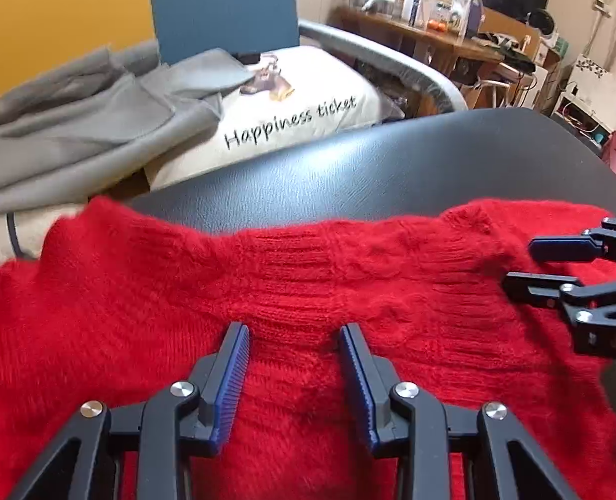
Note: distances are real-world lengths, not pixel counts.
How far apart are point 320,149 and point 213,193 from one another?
9.7cm

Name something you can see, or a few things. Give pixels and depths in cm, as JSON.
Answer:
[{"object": "red sweater", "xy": [110, 341], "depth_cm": 10.6}, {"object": "counter", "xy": [400, 165], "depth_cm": 24.2}]

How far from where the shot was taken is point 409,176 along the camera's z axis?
233 mm

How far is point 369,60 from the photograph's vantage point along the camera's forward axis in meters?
0.57

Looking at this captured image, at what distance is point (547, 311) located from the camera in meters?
0.14

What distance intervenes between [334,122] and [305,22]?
0.42 meters

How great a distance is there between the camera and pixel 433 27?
87.1 cm

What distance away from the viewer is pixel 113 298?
11.8 cm

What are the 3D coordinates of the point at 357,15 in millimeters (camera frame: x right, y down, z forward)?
(196, -863, 886)

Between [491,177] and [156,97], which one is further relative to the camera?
[156,97]

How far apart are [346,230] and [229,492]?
13.2 cm

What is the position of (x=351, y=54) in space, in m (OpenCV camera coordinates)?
(0.105, -0.449, 0.603)

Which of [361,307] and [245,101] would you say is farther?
[245,101]

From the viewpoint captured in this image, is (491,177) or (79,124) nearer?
(491,177)

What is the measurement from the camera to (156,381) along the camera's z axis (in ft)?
0.33

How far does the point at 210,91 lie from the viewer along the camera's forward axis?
0.42 meters

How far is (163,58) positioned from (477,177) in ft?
2.02

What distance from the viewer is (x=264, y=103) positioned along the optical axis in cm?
47.0
